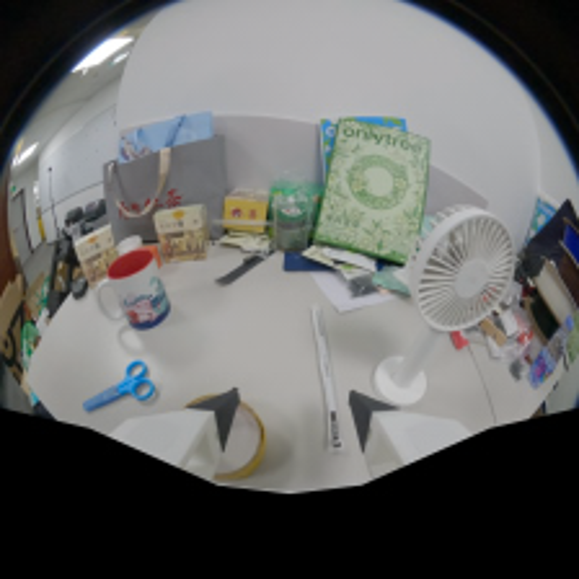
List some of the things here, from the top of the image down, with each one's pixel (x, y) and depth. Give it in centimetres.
1. gray paper bag: [174, 177], 36.6 cm
2. yellow box: [241, 205], 44.4 cm
3. green plastic container: [290, 213], 40.9 cm
4. yellow box: [182, 233], 38.9 cm
5. black knife: [249, 262], 42.6 cm
6. white desk fan: [461, 270], 12.7 cm
7. white mug: [135, 277], 23.5 cm
8. white paper sheet: [334, 288], 37.8 cm
9. white pen: [324, 357], 25.7 cm
10. blue scissors: [135, 370], 22.5 cm
11. yellow tape roll: [259, 451], 14.9 cm

